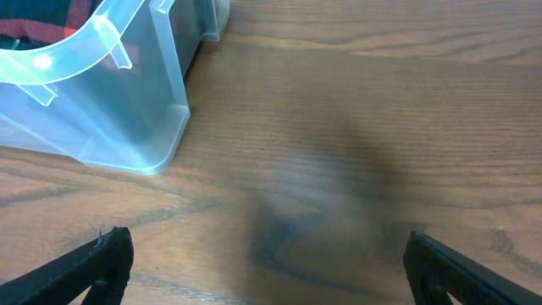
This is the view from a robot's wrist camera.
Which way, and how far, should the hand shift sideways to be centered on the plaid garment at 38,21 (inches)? left by 6.5
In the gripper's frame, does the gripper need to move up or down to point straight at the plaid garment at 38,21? up
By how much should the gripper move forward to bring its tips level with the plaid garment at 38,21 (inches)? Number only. 5.6
